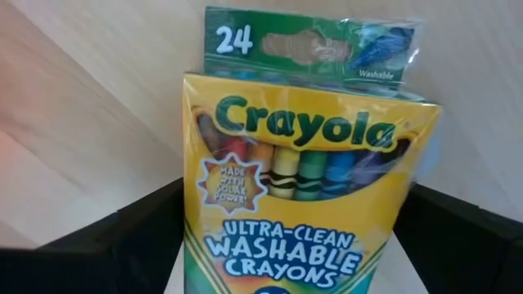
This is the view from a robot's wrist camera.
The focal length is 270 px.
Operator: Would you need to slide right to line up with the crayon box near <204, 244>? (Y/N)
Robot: N
